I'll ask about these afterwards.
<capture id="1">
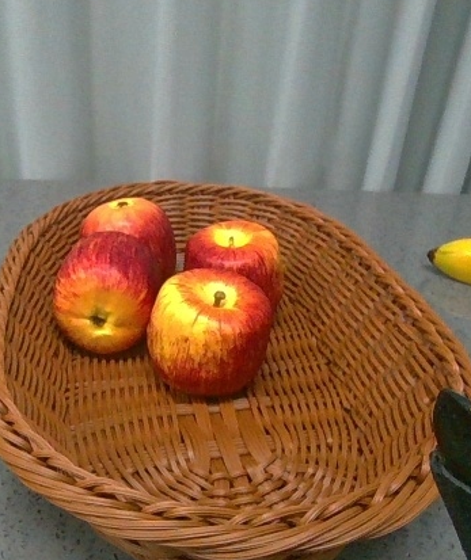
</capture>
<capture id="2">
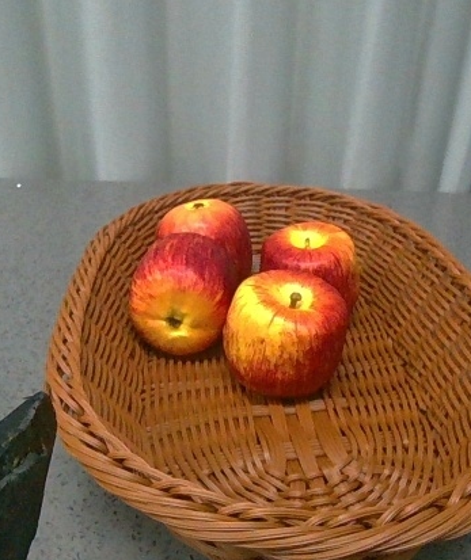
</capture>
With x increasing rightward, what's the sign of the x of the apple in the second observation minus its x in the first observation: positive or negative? positive
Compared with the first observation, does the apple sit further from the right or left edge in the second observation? left
